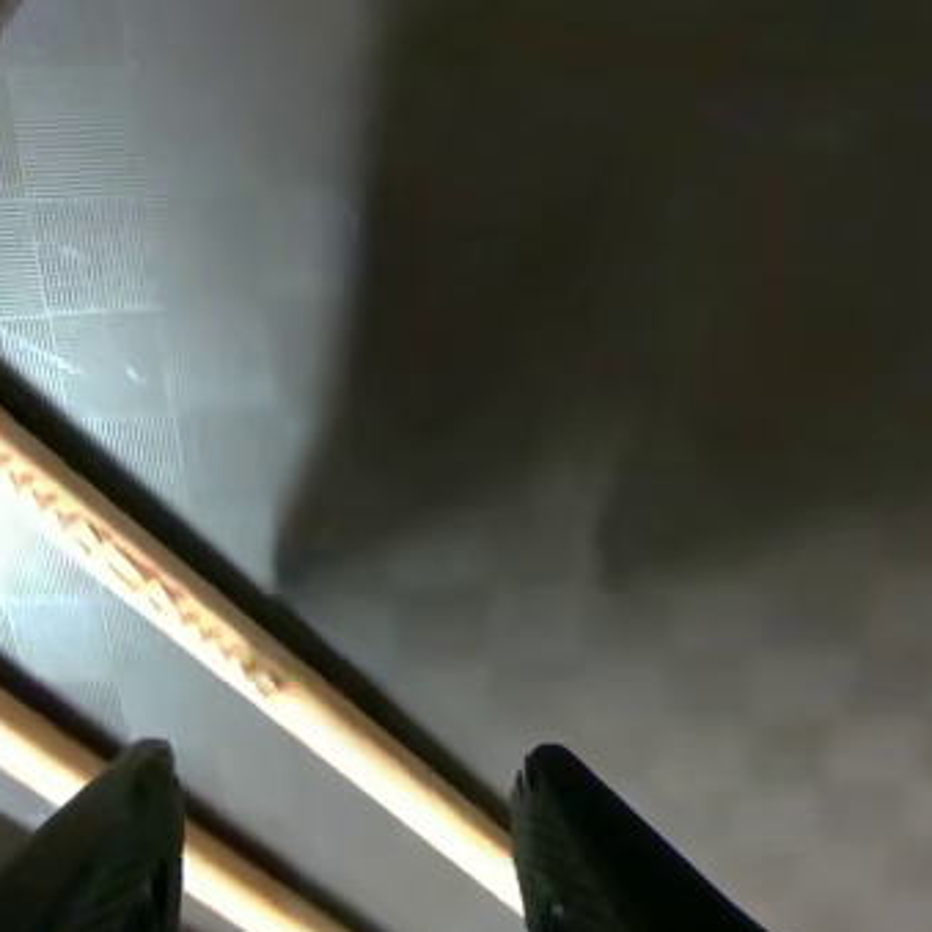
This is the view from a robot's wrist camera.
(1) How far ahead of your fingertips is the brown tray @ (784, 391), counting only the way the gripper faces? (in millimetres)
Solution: 30 millimeters.
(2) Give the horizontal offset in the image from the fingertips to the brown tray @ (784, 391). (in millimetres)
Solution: Right by 53 millimeters.
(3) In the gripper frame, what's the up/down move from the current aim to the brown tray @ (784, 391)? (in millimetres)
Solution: Up by 34 millimeters.
